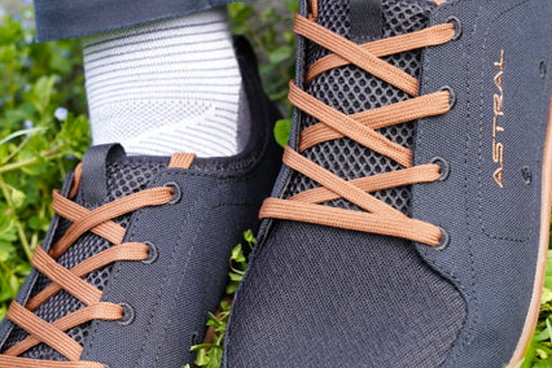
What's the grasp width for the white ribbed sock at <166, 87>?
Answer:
The white ribbed sock at <166, 87> is approximately 6.9 centimeters in width.
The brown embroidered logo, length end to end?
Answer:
Tip to tip, the brown embroidered logo measures about 5.4 centimeters.
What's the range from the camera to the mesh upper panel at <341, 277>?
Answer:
In this image, the depth of the mesh upper panel at <341, 277> is roughly 48.2 centimeters.
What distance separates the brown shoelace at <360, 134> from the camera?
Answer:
The brown shoelace at <360, 134> is at a depth of 49.5 centimeters.
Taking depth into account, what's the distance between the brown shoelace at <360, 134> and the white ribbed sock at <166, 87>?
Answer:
The segment joining the brown shoelace at <360, 134> and the white ribbed sock at <166, 87> has a length of 10.5 centimeters.
